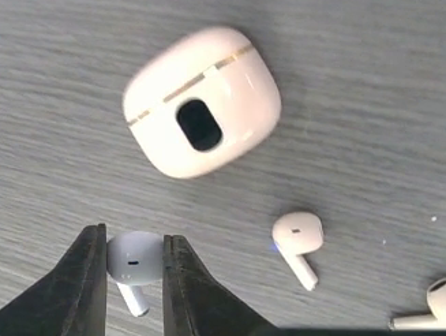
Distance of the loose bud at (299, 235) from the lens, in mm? I'd say 194 mm.
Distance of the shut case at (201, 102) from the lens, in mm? I'd say 179 mm.
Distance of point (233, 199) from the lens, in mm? I'd say 210 mm.
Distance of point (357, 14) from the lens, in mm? I'd say 185 mm.
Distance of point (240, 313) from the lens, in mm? I'd say 89 mm.
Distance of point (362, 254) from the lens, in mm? I'd say 203 mm.
